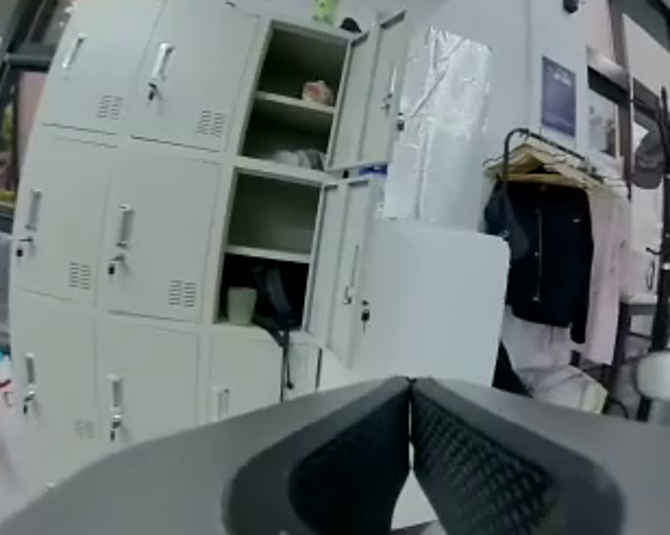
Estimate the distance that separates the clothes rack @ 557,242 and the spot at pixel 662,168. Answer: 56.1cm.
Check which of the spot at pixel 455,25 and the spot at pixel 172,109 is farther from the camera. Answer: The spot at pixel 455,25.
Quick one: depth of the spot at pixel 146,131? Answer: 78.2cm.
